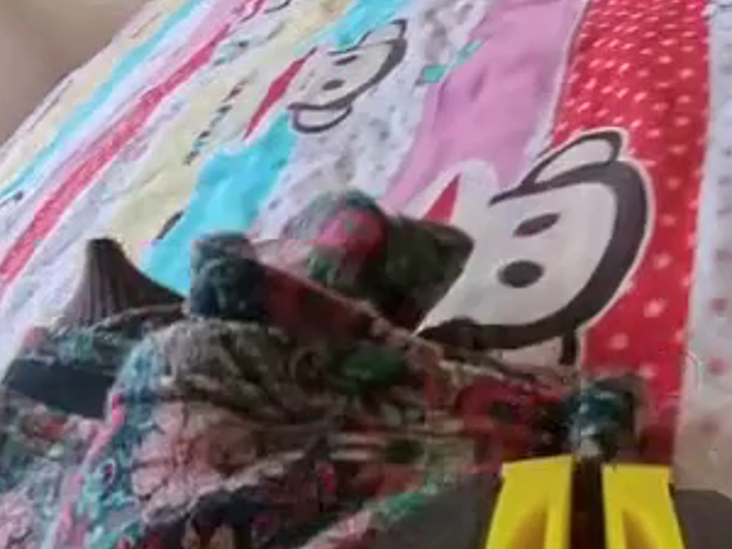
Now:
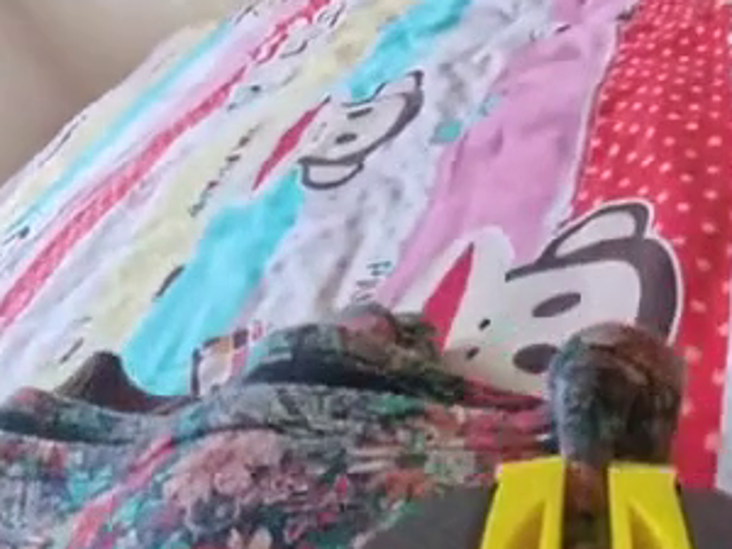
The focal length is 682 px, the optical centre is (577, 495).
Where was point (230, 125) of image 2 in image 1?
[219, 79]
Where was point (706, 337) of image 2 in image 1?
[675, 246]
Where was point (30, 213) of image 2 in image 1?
[24, 176]
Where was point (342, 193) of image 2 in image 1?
[332, 136]
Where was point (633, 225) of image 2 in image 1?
[608, 151]
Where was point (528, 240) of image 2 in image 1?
[510, 169]
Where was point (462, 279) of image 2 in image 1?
[448, 206]
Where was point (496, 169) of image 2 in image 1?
[479, 107]
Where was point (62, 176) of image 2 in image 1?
[52, 141]
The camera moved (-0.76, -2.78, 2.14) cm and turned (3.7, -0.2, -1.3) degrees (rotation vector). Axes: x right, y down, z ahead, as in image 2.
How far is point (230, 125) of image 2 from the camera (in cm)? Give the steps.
Same point in image 1: (219, 79)
Lens distortion: too large to triangulate
Depth ≈ 70.0 cm
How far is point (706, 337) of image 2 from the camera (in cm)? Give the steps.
Same point in image 1: (675, 246)
Lens distortion: too large to triangulate
Depth ≈ 31.2 cm
